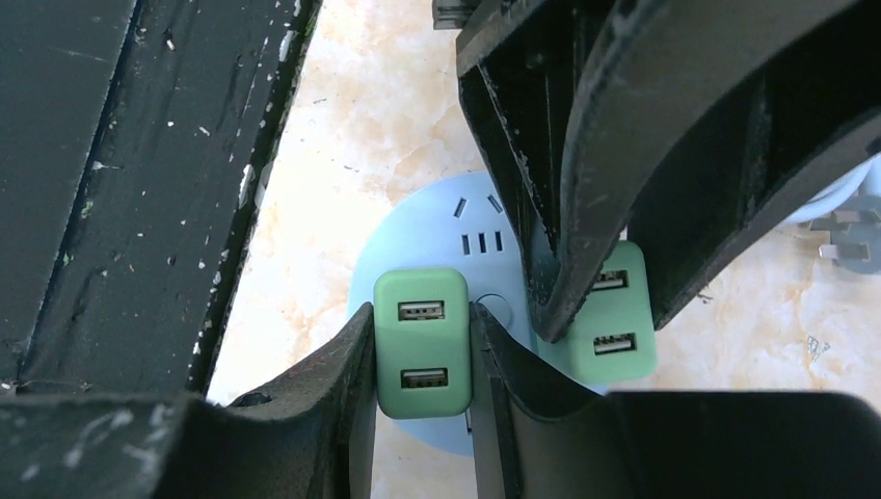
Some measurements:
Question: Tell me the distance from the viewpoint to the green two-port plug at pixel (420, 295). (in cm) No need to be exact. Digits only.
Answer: 12

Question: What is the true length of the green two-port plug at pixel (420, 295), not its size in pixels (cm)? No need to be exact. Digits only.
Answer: 4

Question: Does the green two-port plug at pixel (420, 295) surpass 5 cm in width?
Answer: No.

